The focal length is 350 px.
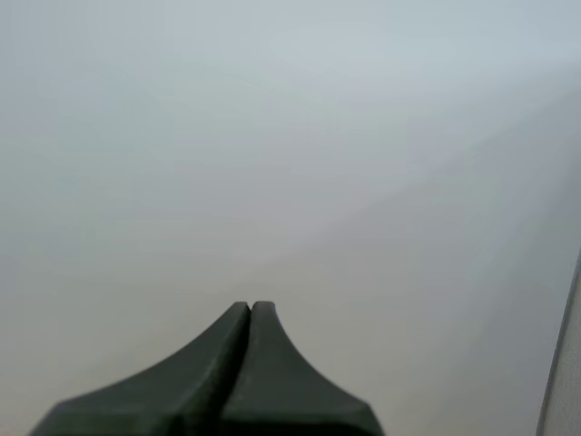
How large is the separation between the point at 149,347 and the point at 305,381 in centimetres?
50.0

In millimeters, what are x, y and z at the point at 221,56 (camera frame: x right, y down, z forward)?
(-94, -217, 460)

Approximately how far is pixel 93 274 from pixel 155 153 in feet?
0.62

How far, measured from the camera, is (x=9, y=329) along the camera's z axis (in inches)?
19.26

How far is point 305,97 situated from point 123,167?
0.26 m

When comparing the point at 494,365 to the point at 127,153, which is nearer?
the point at 127,153

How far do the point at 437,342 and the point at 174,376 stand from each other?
515mm

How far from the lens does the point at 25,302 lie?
485 millimetres

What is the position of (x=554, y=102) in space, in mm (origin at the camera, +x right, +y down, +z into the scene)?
(359, -164, 478)

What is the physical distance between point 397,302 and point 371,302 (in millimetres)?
36

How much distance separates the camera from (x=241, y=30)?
46.2 cm

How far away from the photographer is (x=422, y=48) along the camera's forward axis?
18.36 inches

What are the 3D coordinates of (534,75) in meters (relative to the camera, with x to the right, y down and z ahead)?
(0.329, -0.199, 0.475)

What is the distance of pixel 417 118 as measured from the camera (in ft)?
1.54

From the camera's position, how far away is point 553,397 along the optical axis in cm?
51.5

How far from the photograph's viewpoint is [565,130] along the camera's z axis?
48.1 cm

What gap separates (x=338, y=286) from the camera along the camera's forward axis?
0.49 m

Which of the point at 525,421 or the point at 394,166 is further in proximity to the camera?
the point at 525,421

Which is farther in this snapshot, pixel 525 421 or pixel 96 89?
pixel 525 421

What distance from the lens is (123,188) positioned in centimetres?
47.0

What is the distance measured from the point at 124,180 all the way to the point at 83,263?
0.13 m
